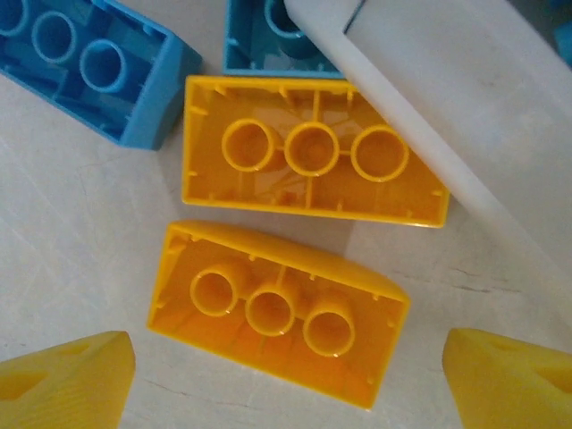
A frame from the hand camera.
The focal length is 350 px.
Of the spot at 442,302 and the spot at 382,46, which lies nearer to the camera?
The spot at 382,46
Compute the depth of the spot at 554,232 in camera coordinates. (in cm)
6.0 centimeters
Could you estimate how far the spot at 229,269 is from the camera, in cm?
9.5 centimeters
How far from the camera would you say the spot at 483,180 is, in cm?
6.3 centimeters
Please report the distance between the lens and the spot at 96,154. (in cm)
11.8 centimeters
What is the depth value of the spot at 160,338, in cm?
12.3 centimeters
